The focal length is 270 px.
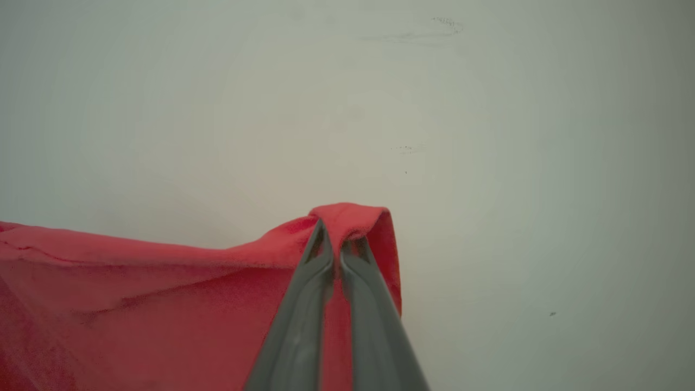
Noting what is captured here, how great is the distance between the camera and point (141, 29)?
1.130 ft

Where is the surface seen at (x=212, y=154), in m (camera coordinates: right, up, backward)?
(-0.175, 0.078, -0.337)

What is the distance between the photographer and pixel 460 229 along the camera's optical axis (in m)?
0.301

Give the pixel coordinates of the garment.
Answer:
(136, 294)

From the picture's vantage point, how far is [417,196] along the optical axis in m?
0.304

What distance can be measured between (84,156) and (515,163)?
0.581m

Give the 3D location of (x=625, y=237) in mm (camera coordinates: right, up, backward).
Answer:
(302, -24, -280)

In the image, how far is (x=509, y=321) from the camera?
1.018 feet

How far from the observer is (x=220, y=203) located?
1.138 feet

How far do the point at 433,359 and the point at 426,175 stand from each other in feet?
0.766

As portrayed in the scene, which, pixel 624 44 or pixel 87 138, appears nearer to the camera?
pixel 624 44

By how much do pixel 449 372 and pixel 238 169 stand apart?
1.224 ft

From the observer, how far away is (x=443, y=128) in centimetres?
31.1

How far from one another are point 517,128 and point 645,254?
0.631 ft

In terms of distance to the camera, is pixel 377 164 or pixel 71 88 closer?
pixel 377 164

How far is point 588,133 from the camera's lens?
283 millimetres

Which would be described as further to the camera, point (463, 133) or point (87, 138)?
point (87, 138)

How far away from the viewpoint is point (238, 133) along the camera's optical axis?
0.332 meters
